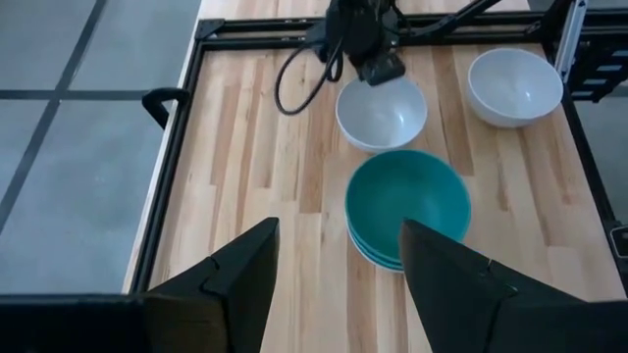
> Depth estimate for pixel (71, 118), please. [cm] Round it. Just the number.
181
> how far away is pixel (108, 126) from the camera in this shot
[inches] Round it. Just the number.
69
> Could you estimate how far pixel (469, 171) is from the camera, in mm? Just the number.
563
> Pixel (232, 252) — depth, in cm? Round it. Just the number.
8
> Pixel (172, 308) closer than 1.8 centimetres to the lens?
no
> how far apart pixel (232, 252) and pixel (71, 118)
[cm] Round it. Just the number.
225
